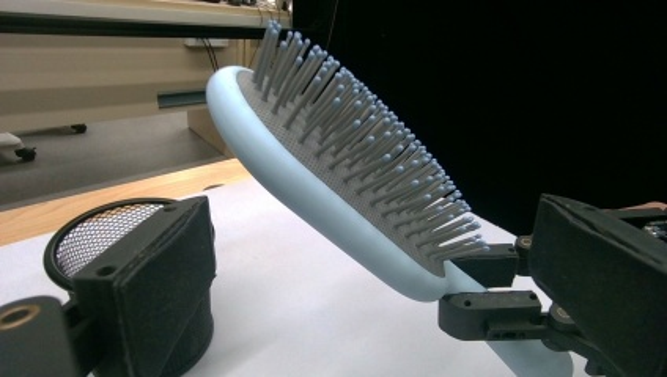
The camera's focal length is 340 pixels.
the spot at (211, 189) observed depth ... 43.9 cm
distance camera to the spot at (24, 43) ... 99.5 cm
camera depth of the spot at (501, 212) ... 122.7 cm
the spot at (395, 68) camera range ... 142.5 cm
